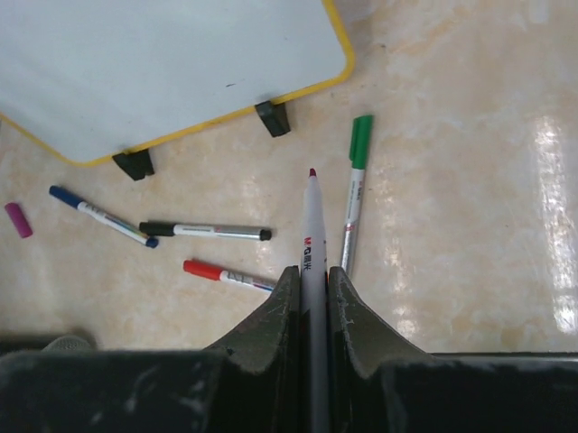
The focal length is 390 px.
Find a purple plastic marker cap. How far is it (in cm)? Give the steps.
Location: (13, 209)
Edges: (10, 203), (28, 236)
Size in pixels = √((28 - 10)² + (236 - 203)²) = 38 px
Real size ≈ 4.2 cm
Distance from the camera = focal length · real size / size in pixels = 390 · 4.2 / 38 = 43.1 cm
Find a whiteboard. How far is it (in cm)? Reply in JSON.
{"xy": [107, 74], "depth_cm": 28.9}
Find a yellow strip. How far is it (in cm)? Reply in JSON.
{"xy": [346, 45], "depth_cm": 26.5}
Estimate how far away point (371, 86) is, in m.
0.30
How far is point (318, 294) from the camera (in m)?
0.12
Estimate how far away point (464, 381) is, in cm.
3.3
